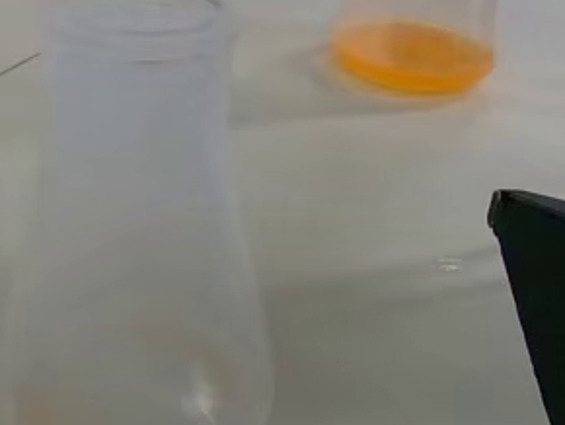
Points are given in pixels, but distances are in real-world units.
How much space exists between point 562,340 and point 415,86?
0.361m

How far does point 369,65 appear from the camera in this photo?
0.448 metres

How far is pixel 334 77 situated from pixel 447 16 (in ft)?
0.231

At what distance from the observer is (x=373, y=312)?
0.273 metres

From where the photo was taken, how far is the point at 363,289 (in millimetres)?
283

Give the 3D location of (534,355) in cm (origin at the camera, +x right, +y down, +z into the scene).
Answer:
(3.0, 1.7, 9.9)

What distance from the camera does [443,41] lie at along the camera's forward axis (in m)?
0.443

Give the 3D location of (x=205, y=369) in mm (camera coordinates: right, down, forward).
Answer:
(-24, 48, 240)

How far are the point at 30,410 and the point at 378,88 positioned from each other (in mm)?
285

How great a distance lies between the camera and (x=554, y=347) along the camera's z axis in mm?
94

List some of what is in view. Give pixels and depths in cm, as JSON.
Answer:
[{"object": "orange liquid", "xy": [412, 57], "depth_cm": 44.3}]

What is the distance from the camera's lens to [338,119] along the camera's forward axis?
40.4cm

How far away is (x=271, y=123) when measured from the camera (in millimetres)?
392

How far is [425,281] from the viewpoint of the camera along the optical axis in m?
0.293
